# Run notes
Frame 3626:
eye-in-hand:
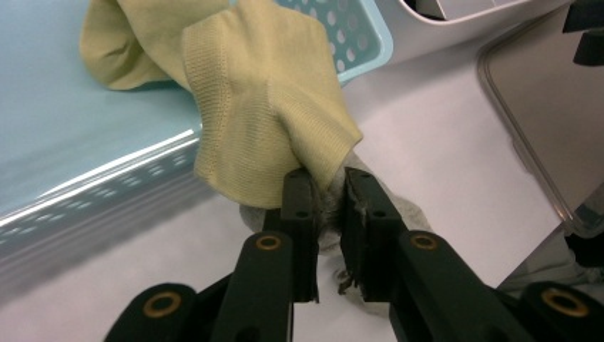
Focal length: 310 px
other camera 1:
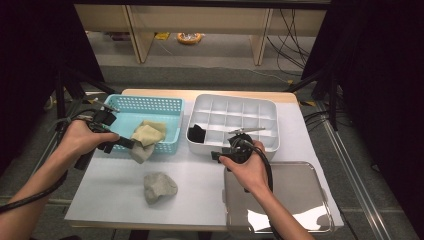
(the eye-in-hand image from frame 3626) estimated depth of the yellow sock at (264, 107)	9.6 cm
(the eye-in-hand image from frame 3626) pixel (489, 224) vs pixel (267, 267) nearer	Pixel (267, 267)
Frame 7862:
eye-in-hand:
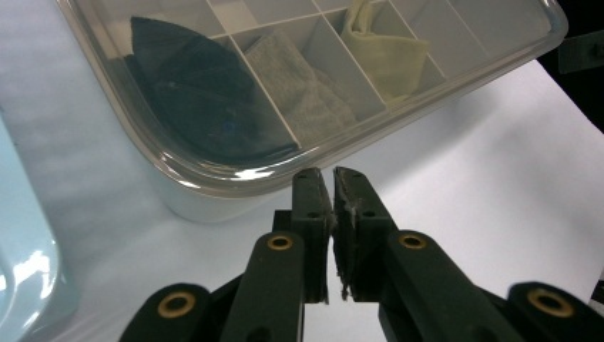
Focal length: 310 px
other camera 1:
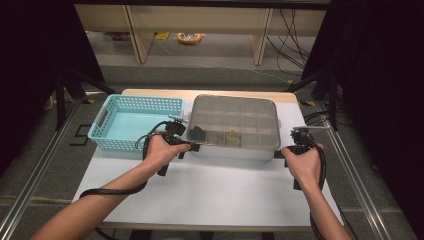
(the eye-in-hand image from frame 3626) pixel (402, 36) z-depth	23.9 cm
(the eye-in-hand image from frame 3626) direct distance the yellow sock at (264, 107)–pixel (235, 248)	15.8 cm
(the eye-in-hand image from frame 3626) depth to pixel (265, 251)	6.6 cm
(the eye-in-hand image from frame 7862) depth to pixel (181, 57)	12.6 cm
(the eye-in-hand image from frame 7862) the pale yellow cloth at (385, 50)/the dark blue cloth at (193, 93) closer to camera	The dark blue cloth
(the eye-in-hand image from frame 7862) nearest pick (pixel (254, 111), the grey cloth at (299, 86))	Pixel (254, 111)
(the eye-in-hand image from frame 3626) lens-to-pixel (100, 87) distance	21.8 cm
